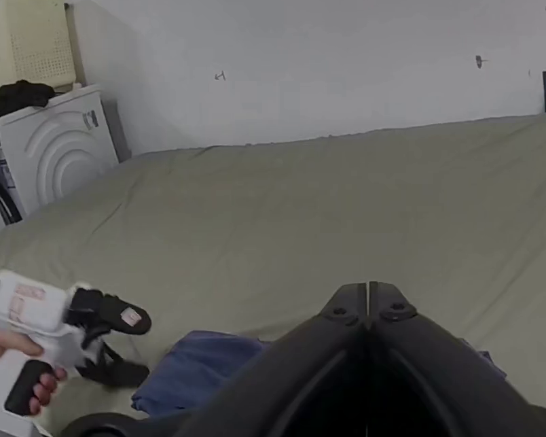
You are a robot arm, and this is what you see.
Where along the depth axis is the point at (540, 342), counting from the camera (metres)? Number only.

0.364

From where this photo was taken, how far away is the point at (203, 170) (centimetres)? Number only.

126.8

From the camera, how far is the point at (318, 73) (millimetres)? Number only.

1313

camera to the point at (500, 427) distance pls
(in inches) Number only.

2.1

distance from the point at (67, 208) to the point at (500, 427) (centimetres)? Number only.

136.6

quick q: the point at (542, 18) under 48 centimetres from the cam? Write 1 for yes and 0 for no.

0

